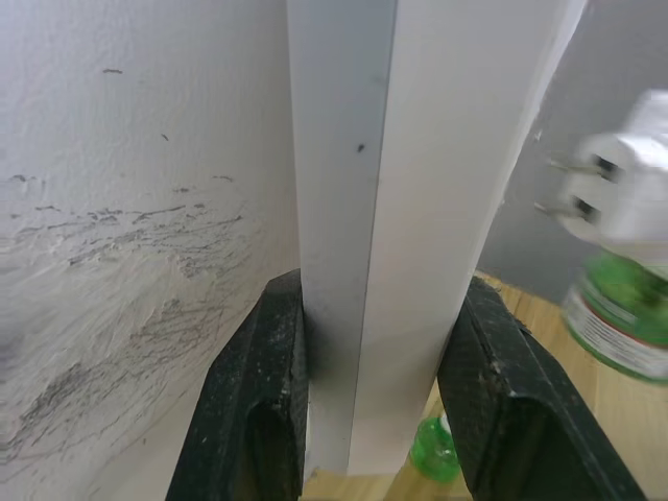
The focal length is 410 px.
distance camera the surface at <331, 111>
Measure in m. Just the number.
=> 0.054
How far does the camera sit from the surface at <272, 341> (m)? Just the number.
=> 0.067
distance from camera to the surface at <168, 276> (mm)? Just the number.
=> 113
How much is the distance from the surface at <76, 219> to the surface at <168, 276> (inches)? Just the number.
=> 1.3
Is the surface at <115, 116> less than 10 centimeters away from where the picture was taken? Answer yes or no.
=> Yes.
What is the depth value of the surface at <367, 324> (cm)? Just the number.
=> 7.1
